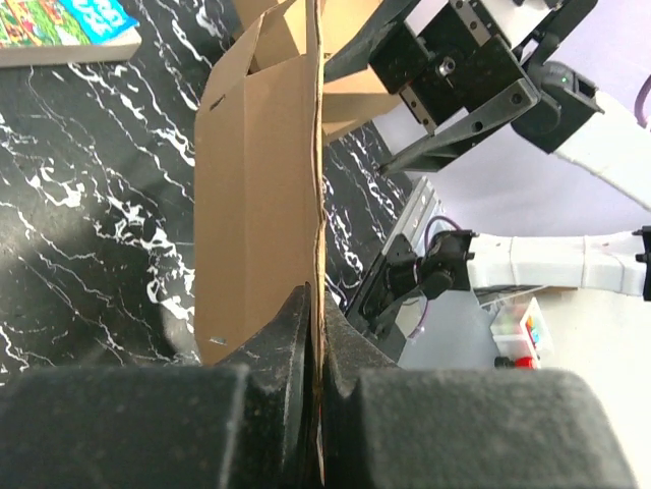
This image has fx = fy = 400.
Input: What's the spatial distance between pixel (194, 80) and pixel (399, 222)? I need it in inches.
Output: Approximately 16.6 in.
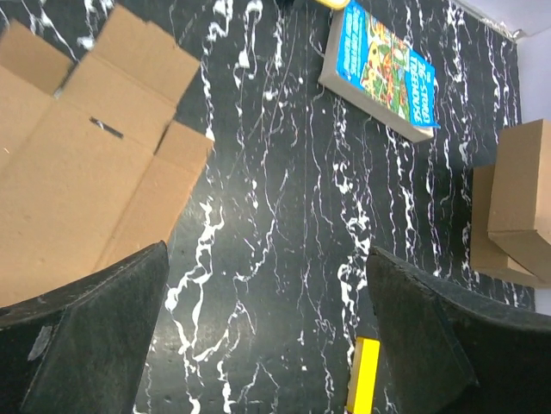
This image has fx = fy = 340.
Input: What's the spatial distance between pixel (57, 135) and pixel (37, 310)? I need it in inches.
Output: Approximately 10.1 in.
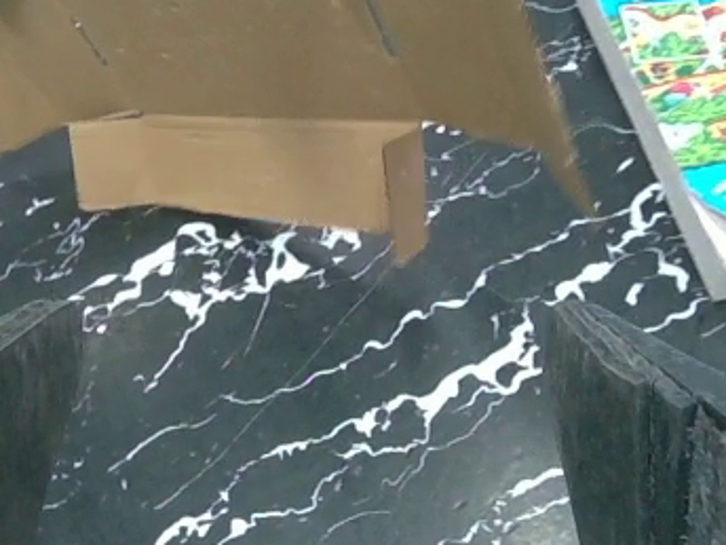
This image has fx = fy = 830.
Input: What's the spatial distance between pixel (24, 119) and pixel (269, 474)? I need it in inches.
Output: Approximately 8.8 in.
